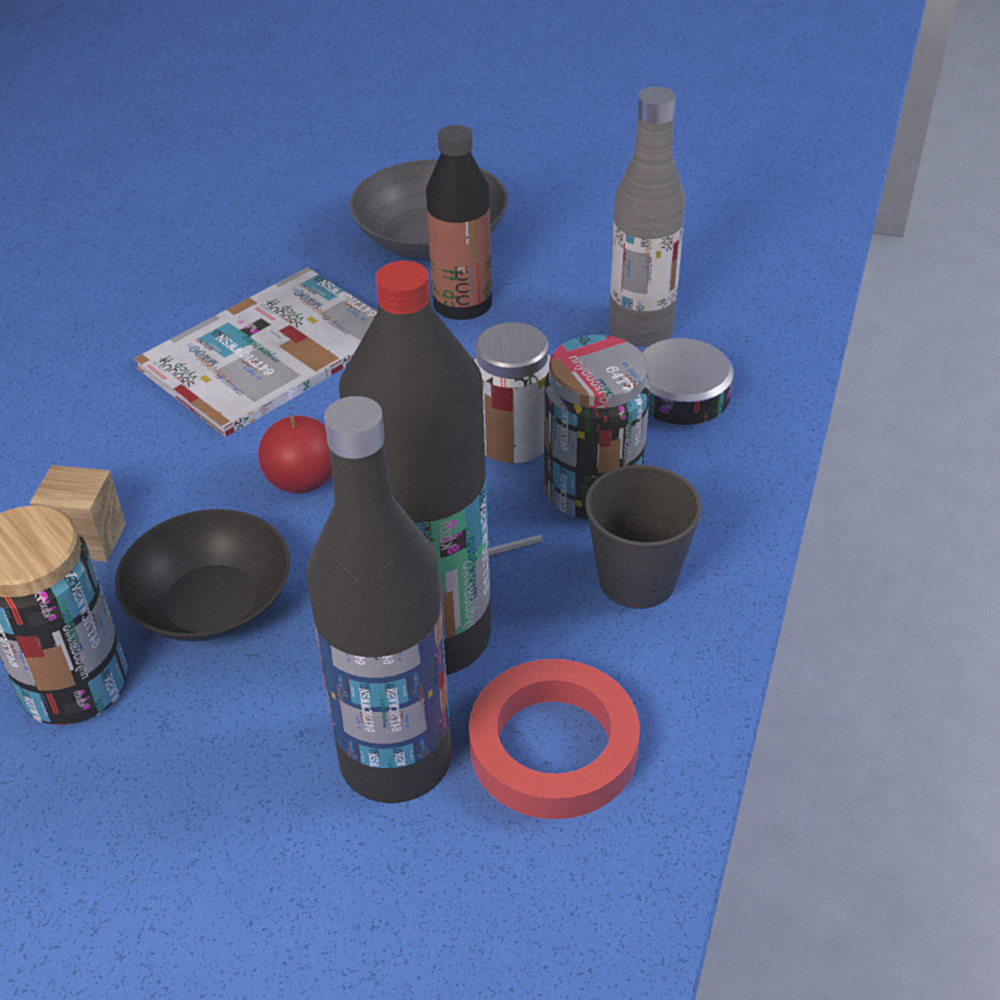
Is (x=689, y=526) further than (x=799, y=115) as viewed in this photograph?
No

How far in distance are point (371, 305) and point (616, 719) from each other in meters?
0.54

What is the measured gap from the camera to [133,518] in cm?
107.2

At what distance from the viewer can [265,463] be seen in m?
1.06

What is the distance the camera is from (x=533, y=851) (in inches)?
33.45

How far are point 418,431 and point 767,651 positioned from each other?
331 mm

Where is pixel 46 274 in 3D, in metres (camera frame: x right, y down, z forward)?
(-0.446, -0.222, 1.320)

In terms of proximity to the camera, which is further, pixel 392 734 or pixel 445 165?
pixel 445 165

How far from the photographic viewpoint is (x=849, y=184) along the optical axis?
141.3cm

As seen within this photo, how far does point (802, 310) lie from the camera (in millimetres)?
1255

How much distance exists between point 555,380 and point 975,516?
1233mm

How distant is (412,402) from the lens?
30.90 inches

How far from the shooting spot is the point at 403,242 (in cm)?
126.9

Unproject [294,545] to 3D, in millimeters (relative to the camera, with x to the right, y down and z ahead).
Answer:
(-160, 36, 1047)

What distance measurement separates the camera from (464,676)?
95.1 centimetres

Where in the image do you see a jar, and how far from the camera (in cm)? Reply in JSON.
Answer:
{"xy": [55, 620], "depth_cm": 85.3}

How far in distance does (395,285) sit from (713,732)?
37.9cm

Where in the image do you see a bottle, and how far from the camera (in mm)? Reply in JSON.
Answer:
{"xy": [432, 445], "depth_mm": 801}

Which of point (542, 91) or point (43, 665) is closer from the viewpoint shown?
point (43, 665)
